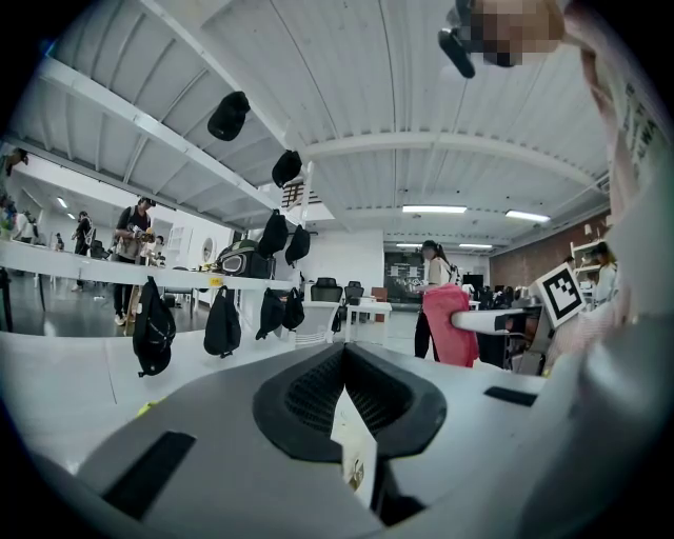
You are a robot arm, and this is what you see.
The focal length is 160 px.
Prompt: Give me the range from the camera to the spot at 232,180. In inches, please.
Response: 20.9 inches.

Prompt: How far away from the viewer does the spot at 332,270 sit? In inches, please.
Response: The depth is 195.8 inches.

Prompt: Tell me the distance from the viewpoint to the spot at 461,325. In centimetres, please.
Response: 18.2 centimetres.

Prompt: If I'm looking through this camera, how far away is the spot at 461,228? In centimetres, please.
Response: I'd estimate 397.2 centimetres.

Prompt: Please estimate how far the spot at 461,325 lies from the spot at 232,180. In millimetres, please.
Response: Approximately 827 millimetres.

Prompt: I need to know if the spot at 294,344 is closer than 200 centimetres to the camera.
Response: Yes

